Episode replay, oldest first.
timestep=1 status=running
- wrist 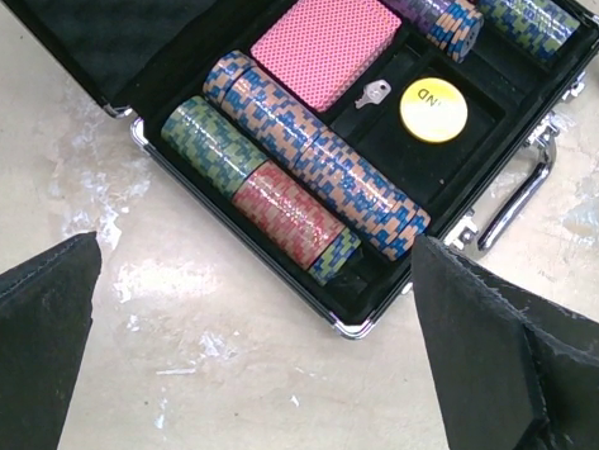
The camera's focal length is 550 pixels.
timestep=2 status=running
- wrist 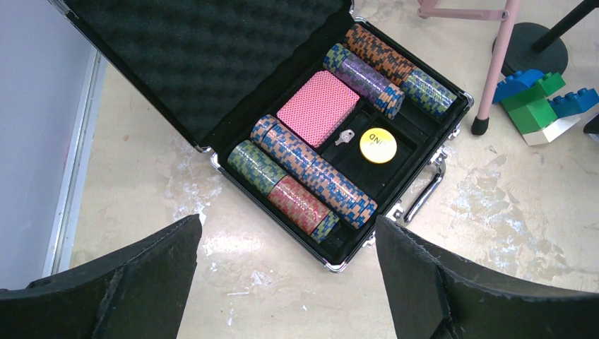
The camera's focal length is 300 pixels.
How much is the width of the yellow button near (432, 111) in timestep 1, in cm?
5.1
